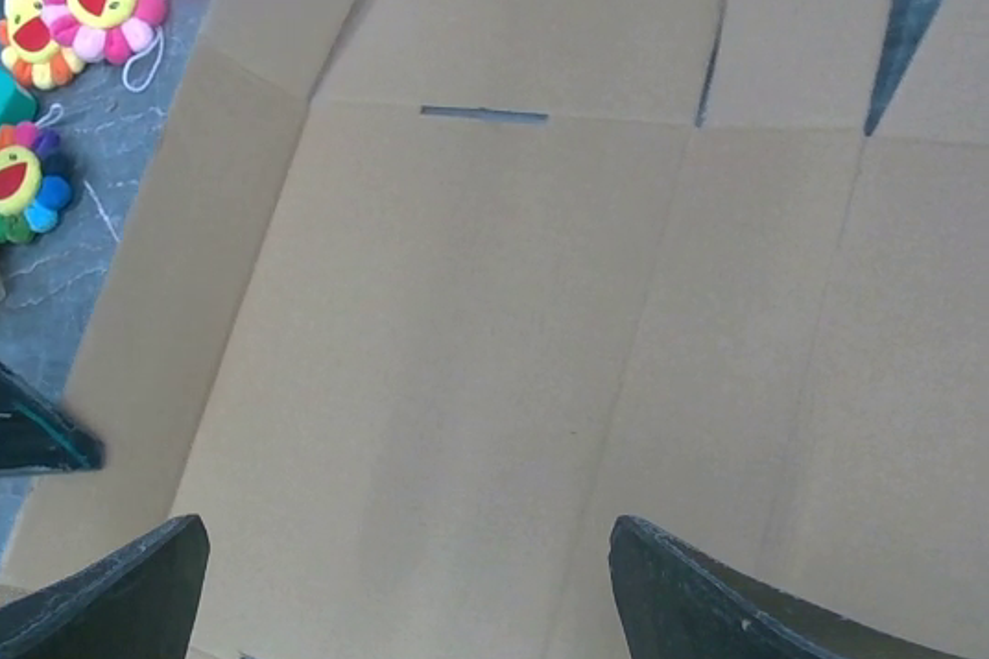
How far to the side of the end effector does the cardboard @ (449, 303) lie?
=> right 1.7cm
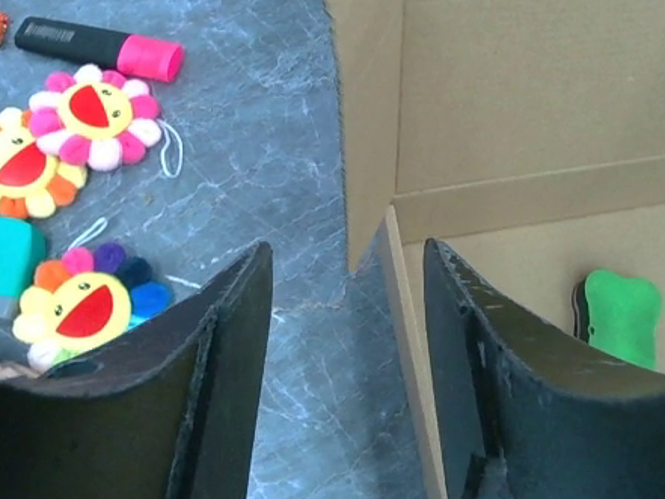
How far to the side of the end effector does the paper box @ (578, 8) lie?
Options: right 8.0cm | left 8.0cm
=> right 8.0cm
